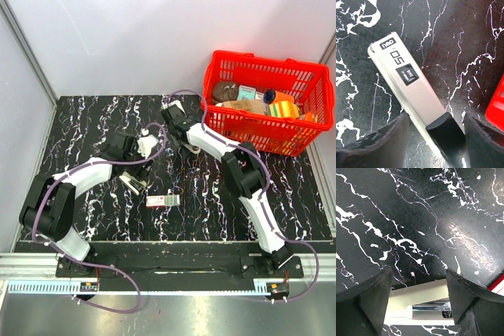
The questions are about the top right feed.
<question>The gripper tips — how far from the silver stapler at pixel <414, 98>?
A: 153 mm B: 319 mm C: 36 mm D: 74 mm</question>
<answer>C: 36 mm</answer>
